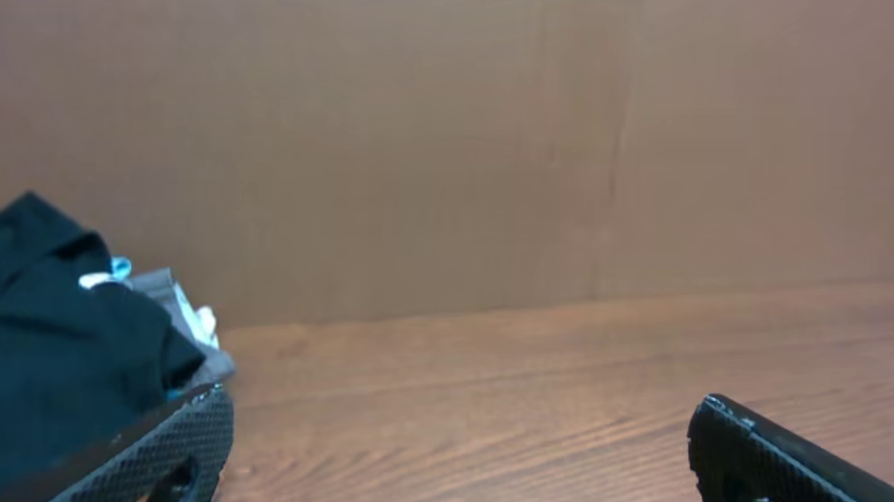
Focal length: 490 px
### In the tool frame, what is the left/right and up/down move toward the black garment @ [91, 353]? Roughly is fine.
Left 28 cm; down 16 cm.

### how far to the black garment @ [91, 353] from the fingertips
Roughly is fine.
Approx. 39 cm.

